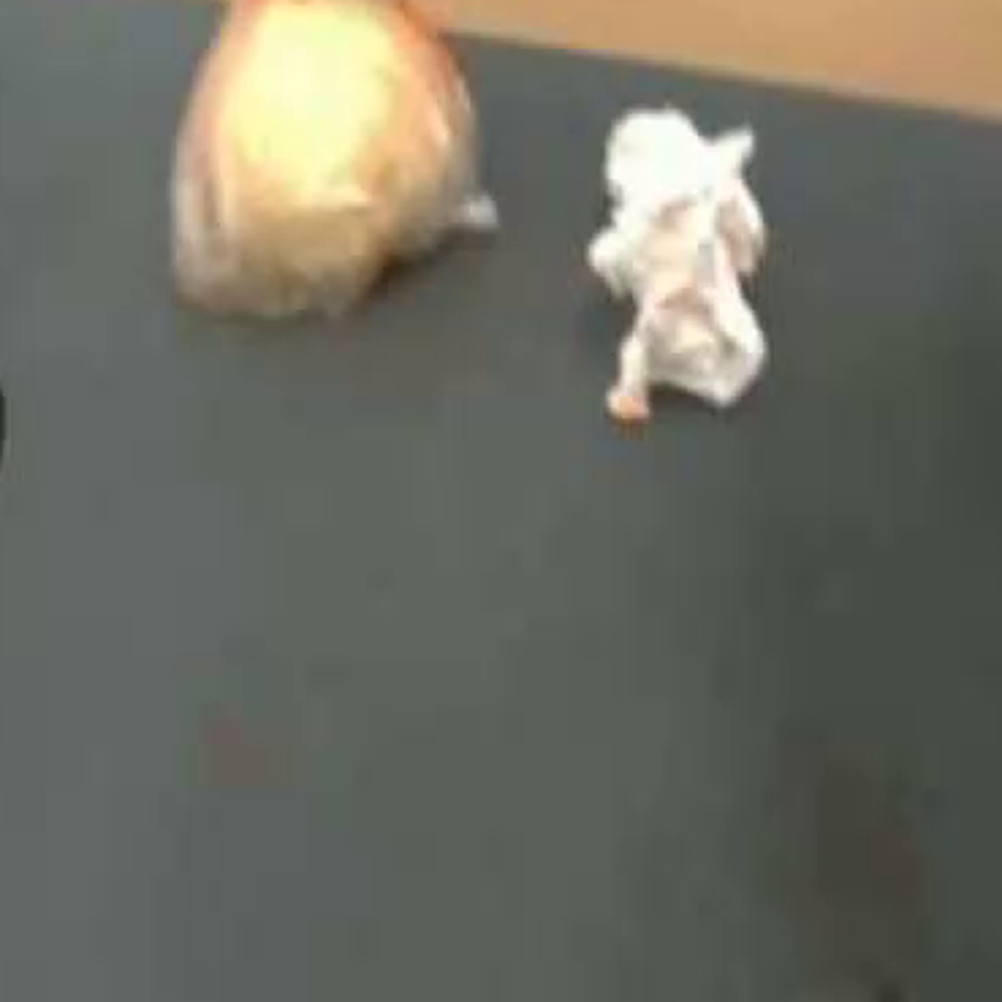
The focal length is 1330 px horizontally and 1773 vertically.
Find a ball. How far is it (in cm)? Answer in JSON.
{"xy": [319, 145], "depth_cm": 36.1}
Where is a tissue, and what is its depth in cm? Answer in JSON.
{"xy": [685, 253], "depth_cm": 31.9}
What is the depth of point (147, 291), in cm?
39.6
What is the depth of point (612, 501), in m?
0.319
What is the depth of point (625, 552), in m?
0.308
